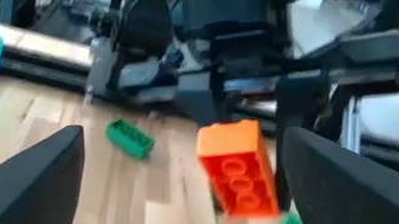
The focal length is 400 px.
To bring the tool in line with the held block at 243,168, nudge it right.
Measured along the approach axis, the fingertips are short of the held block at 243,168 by 9 centimetres.
